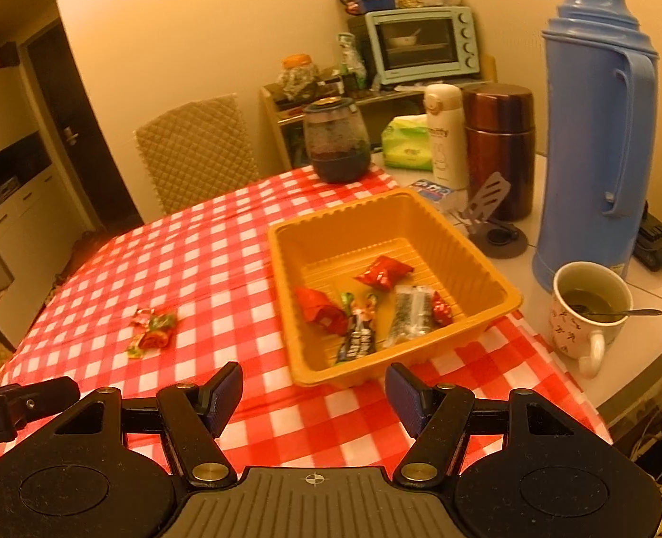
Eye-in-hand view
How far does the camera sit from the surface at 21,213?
about 189.4 cm
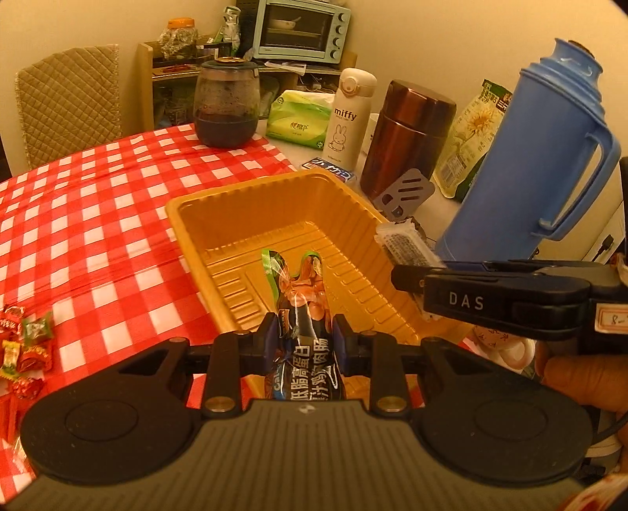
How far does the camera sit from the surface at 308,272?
about 16.8 cm
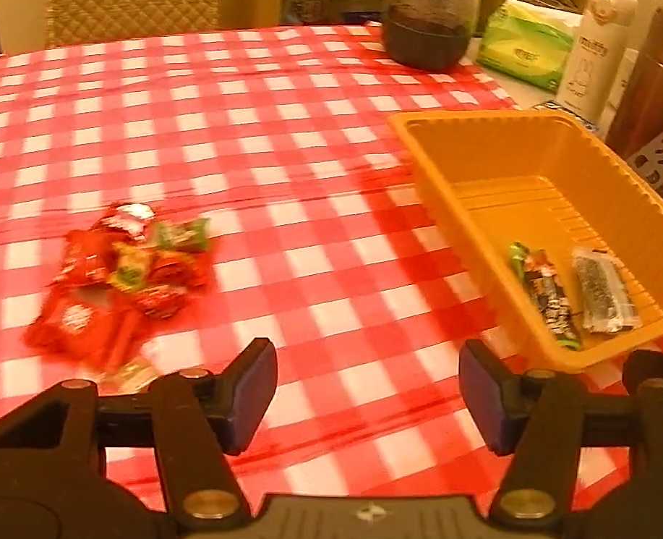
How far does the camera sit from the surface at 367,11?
about 149.8 cm
